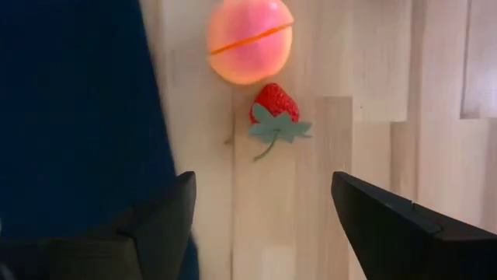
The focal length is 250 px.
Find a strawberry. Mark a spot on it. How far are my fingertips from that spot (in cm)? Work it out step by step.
Where the fingertips would meet: pixel (272, 184), depth ≈ 10.9 cm
Strawberry: pixel (273, 105), depth ≈ 16.5 cm
Ahead = object depth - fingertip depth = 16.5 - 10.9 = 5.6 cm
Right of the fingertips ≈ 0.7 cm
Down from the fingertips ≈ -4.2 cm
Straight-line distance = √(ahead² + right² + down²) = √(5.6² + 0.7² + (-4.2)²) = 7.0 cm
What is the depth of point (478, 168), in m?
0.21
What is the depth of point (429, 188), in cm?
20.7
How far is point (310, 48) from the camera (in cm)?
18.5
